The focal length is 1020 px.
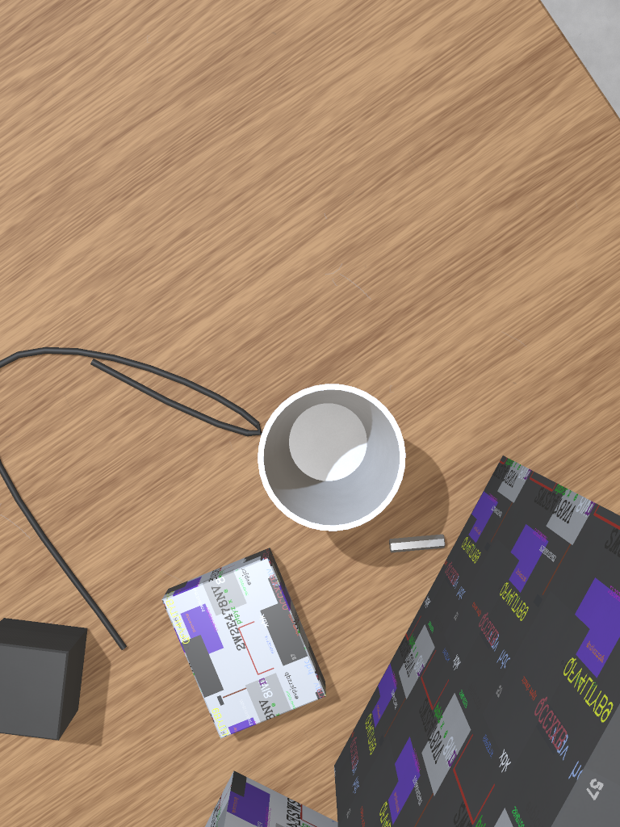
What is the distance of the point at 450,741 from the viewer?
17.62 inches

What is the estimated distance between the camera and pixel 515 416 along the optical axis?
625 millimetres

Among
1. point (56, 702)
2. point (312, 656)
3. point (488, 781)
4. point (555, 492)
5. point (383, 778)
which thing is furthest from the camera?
point (312, 656)

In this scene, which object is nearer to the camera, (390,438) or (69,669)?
(390,438)

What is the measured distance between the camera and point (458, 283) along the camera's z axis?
0.620m

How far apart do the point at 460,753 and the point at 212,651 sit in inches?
8.39

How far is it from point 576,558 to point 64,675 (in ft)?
1.026

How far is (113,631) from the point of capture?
2.061 feet

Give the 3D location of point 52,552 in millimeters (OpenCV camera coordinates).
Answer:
(-157, 85, 625)

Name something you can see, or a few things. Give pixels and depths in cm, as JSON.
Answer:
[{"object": "cup", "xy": [331, 457], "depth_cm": 62.2}, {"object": "box", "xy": [245, 643], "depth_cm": 60.3}]

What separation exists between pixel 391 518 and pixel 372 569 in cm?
3.4

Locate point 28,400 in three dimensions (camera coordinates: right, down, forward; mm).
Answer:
(-172, -8, 624)

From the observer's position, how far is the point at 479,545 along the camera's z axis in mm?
569

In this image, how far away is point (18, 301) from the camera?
0.620 m

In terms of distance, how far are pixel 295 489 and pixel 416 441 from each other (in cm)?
9.2

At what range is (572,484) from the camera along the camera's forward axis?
628 millimetres

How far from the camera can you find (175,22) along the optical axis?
2.004 ft

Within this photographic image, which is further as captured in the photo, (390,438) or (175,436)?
(175,436)
